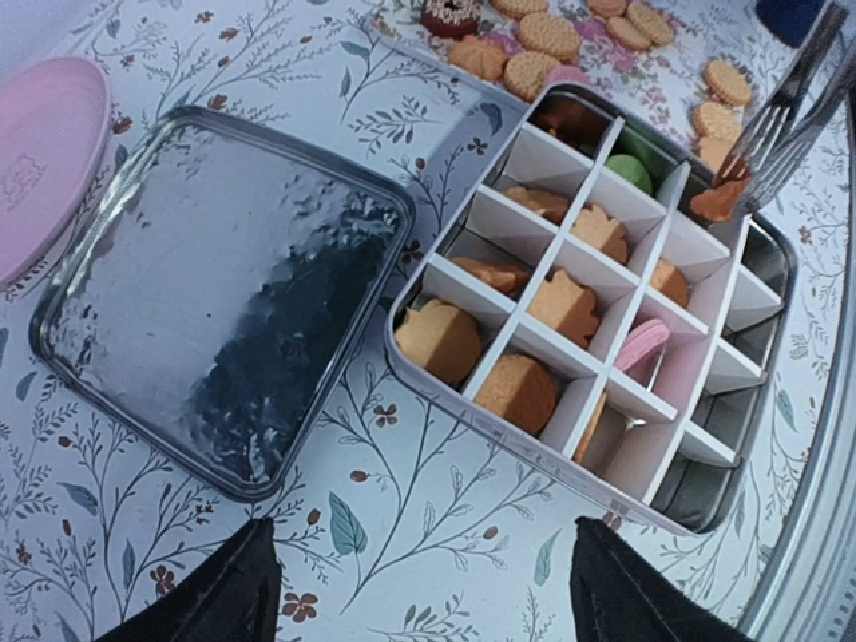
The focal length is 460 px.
If the pink cookie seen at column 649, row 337 is struck on the side facing toward the lid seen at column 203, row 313, which way does it get knocked from the camera's view, left or right?
[A] left [B] right
B
Seen from in front of a backlit sign showing this photo, does the pink cookie appear to the right or left of the lid?
[A] right [B] left
A
